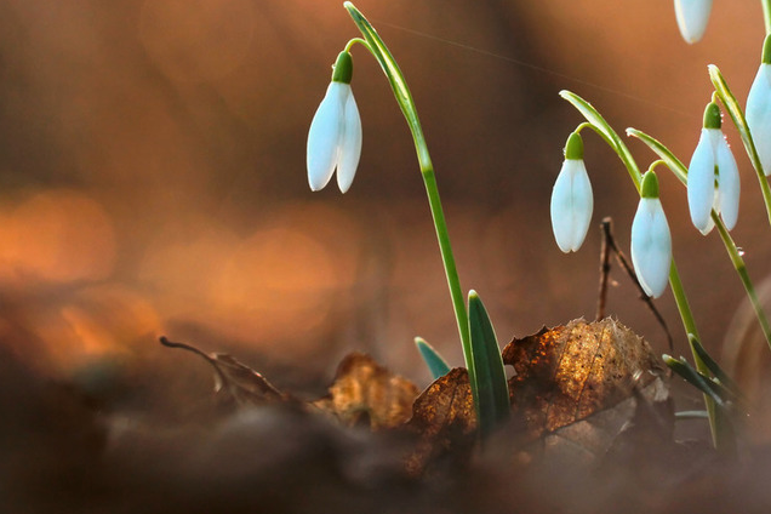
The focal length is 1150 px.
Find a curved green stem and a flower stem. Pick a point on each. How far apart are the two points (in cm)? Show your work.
Curved green stem: pixel (770, 20), depth ≈ 31.4 cm
Flower stem: pixel (428, 184), depth ≈ 30.6 cm
Offset across the image ≈ 10.4 cm
Depth offset = 31.4 - 30.6 = 0.8 cm
Total distance = √(offset across the image² + depth offset²) = √(10.4² + 0.8²) = 10.4 cm
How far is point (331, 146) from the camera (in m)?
0.323
